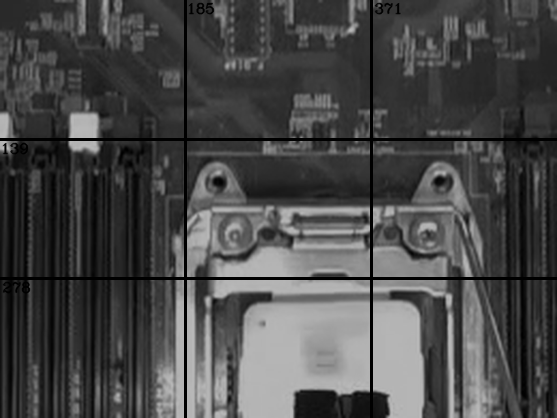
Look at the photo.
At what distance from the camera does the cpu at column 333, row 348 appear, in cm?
20.8 centimetres.
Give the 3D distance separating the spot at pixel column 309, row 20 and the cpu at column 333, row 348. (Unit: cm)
8.0 centimetres.
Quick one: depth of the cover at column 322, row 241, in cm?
20.8 centimetres.
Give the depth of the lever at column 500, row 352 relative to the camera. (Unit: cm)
21.4 centimetres.
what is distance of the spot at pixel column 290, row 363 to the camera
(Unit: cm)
20.8 centimetres.
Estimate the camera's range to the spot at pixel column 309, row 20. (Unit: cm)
21.0 centimetres.
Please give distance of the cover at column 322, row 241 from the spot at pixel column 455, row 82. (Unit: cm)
5.2 centimetres.
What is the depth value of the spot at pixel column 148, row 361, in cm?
21.5 centimetres.
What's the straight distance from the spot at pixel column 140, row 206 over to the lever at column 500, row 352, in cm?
9.5 centimetres.
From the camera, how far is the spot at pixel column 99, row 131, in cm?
19.6 centimetres.
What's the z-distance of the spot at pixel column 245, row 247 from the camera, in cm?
20.8 centimetres.
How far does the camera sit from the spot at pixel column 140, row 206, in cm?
21.1 centimetres.
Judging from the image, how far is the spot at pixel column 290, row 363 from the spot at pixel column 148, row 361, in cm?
3.5 centimetres.
